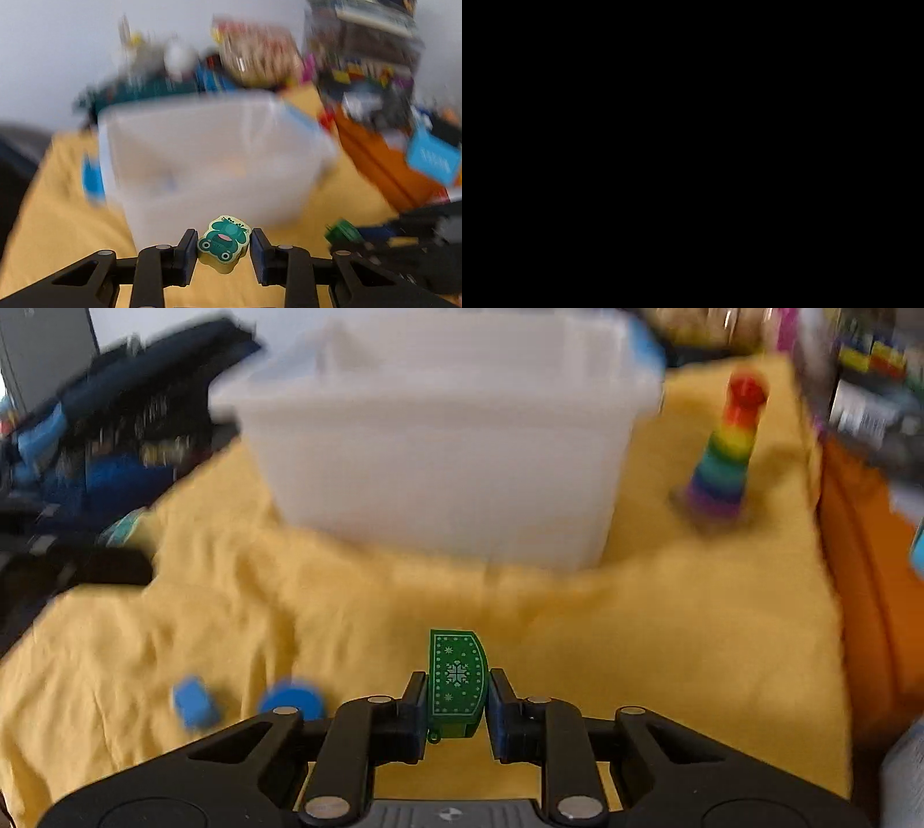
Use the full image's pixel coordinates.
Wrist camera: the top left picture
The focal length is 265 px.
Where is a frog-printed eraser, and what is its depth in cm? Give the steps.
Pixel: (223, 241)
Edges: (207, 227), (244, 254)
Span in the image = sqrt((244 - 207)^2 + (254 - 227)^2) = 46 px
Real span ≈ 2.4 cm
Distance = focal length * real span / span in the image = 265 * 2.4 / 46 = 13.8 cm
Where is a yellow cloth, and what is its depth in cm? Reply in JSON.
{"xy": [56, 218], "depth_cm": 32.2}
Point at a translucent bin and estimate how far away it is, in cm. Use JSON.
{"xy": [210, 158], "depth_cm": 41.9}
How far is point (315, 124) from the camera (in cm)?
33.0
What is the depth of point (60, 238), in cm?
29.9
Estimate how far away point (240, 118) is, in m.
0.40
